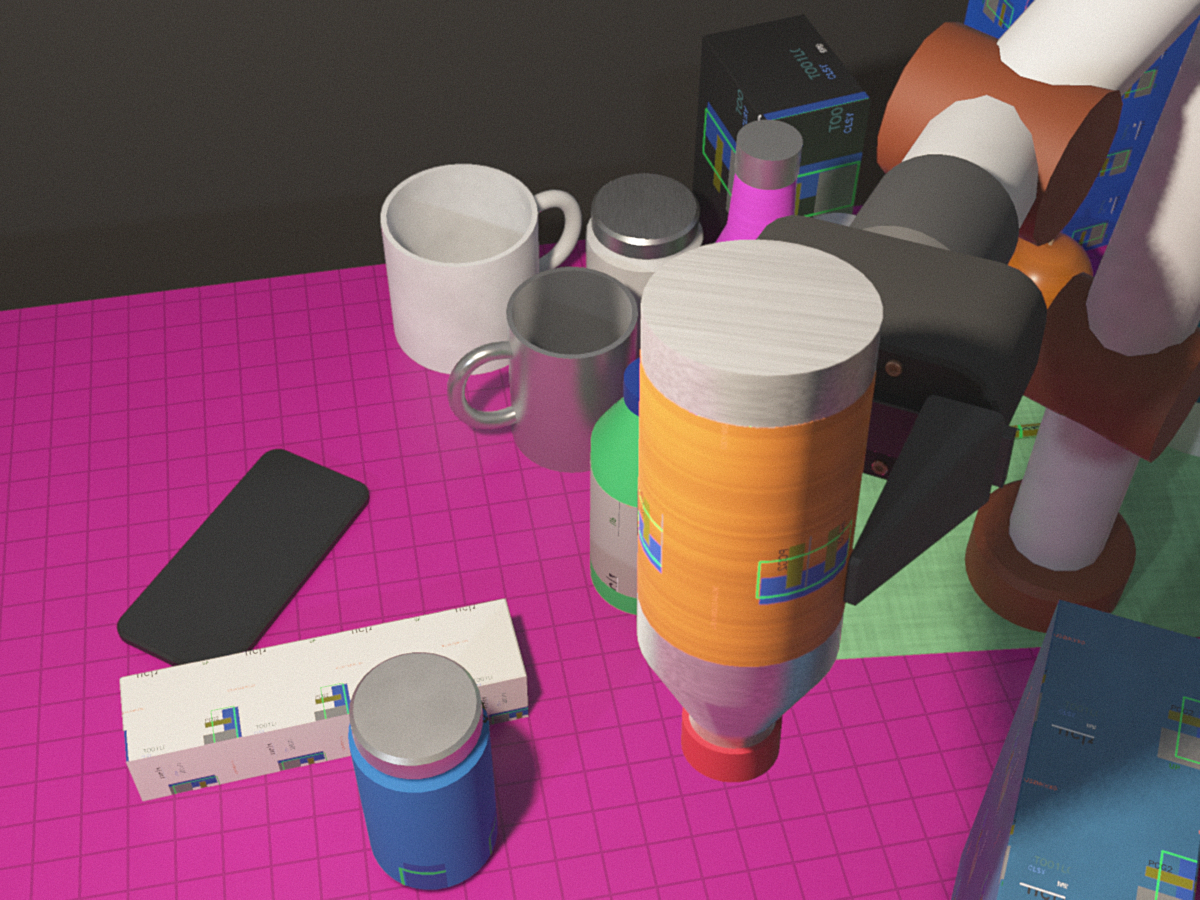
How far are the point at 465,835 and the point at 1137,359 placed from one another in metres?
0.363

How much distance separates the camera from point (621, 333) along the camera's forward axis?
0.890 metres

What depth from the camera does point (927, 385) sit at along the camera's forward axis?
1.522 feet

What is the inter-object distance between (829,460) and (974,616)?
48.4 centimetres

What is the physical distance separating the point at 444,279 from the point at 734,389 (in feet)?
1.795

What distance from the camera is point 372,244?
1384mm

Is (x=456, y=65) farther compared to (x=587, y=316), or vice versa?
(x=456, y=65)

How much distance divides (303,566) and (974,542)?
35.3cm

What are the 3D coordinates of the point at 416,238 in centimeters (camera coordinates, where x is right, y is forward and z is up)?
(-11.1, 96.5, 12.8)

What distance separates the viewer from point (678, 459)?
38.6 cm

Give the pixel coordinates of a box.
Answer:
(297,698)

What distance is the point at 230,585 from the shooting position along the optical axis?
837 millimetres

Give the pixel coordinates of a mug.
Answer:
[464, 232]

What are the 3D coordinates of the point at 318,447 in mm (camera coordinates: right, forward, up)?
(-161, 911, 1)

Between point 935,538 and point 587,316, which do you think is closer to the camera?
point 935,538

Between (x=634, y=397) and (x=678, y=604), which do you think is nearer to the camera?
(x=678, y=604)

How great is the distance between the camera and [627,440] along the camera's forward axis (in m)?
0.754

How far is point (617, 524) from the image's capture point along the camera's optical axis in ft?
2.578

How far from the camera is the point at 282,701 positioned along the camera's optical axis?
755 mm
